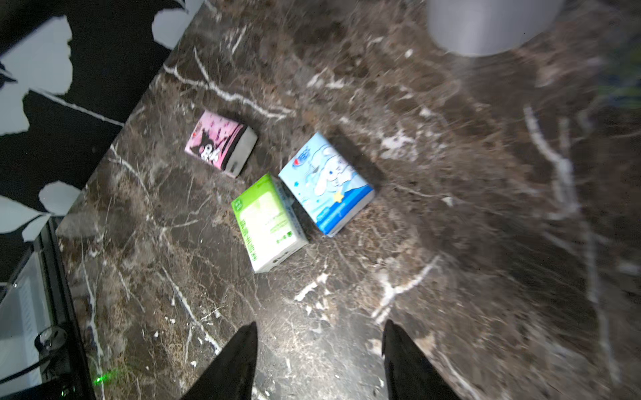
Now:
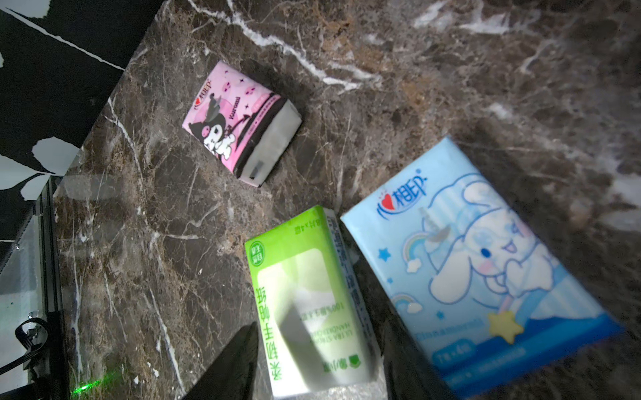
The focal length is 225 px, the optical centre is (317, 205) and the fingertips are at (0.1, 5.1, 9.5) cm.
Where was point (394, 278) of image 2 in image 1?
[300, 192]
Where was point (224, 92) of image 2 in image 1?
[211, 126]
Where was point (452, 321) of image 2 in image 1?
[321, 201]
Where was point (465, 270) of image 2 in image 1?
[324, 181]
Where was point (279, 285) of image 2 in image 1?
[251, 213]
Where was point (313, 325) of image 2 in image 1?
[269, 226]
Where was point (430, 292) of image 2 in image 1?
[313, 193]
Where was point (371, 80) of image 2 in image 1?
[291, 113]
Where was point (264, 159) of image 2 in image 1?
[238, 160]
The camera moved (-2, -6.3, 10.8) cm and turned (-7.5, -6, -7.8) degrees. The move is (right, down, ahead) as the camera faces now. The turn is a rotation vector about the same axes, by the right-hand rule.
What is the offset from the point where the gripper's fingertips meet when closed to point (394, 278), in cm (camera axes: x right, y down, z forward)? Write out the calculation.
Same point in image 1: (300, 192)
Lens distortion: small
Without the rotation = (300, 192) rotated by (7.5, 6, 7.8) degrees = (327, 162)
Shift in y = 162 - 278 = -116 px
Pixels from centre = 162 - 205 = -43 px
Depth = (focal length × move down - pixels from centre × move ahead) / shift = (225 × (-6.3) - (-43) × 10.8) / (-116) = (-1417.5 - (-464.4)) / (-116) = -953.1 / (-116) = 8.2 cm
Right of the camera ≈ 2.8 cm
Down from the camera ≈ 2.5 cm
Offset = (right, down, depth) - fingertips = (2.8, 2.5, 8.2) - (0.1, 5.1, 9.5) = (2.7, -2.6, -1.3) cm
Is that point where the fingertips would close? no
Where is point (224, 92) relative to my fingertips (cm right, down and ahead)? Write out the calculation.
Same point in image 1: (211, 126)
Lens distortion: small, but non-square pixels can throw off triangulation
Depth by eye ≈ 14.7 cm
Right of the camera ≈ -6.1 cm
Down from the camera ≈ -6.9 cm
Offset = (right, down, depth) - fingertips = (-6.1, -6.9, 14.7) - (0.1, 5.1, 9.5) = (-6.2, -12.0, 5.2) cm
Is that point where the fingertips would close? no
